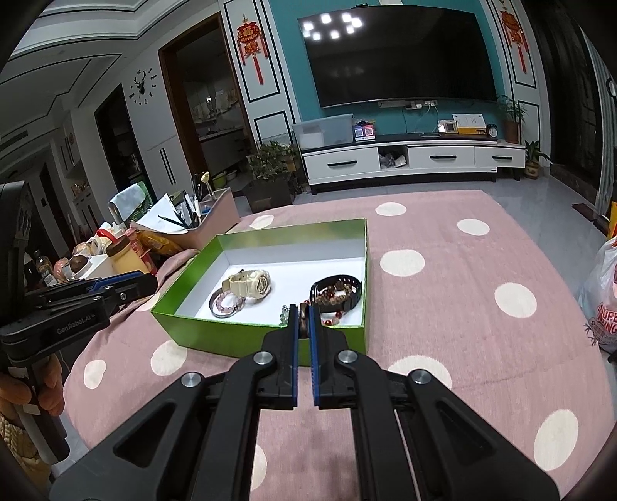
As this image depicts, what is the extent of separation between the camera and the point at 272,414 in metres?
0.199

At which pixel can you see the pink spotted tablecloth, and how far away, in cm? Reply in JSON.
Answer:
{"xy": [462, 292], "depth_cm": 26.8}

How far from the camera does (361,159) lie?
1731 mm

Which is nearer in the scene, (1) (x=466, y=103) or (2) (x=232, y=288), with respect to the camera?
(2) (x=232, y=288)

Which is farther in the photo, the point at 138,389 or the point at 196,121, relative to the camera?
the point at 196,121

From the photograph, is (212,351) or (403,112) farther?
(403,112)

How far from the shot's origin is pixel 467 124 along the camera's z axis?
5.022 ft

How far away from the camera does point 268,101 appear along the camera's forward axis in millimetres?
1862

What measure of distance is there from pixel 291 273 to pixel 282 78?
2065mm

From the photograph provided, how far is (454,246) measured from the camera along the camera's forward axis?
1.153ft

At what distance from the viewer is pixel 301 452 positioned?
0.519ft

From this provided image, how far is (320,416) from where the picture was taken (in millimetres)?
189

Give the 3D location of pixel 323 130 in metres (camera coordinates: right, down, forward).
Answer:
(0.142, -0.927, 1.677)

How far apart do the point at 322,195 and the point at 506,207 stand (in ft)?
4.870

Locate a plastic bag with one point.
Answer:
(604, 308)

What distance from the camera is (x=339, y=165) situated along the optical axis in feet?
5.903

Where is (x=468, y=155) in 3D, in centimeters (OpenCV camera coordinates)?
(131.8, -76.3, 147.2)

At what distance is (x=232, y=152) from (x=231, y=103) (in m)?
0.981

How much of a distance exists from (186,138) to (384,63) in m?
2.219
